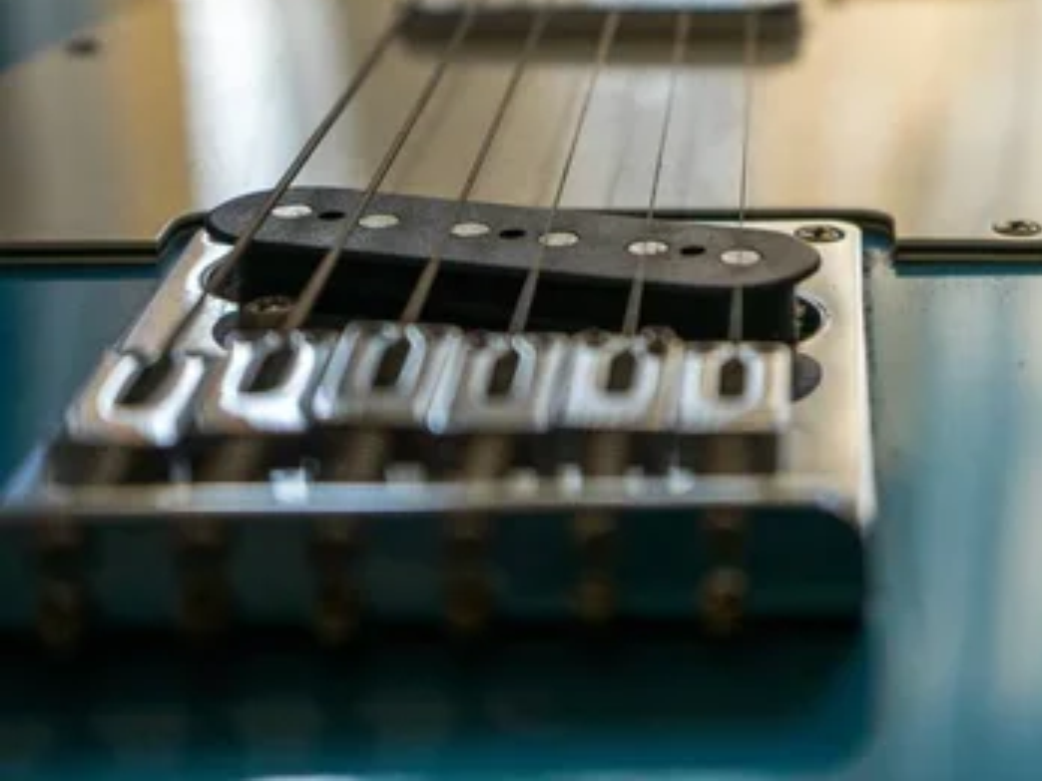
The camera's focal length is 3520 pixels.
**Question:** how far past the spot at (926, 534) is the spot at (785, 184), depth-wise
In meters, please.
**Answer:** The spot at (785, 184) is farther by 0.108 metres.

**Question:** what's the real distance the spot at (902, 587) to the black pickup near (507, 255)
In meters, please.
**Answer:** roughly 0.082 metres

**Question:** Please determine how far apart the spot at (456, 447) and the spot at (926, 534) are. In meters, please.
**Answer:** Somewhere around 0.058 metres.

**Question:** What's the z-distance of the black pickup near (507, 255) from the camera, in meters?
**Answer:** Estimated at 0.469 metres.

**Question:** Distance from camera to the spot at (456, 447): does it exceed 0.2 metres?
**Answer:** Yes.

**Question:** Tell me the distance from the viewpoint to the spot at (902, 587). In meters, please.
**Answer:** 0.419 metres from the camera.

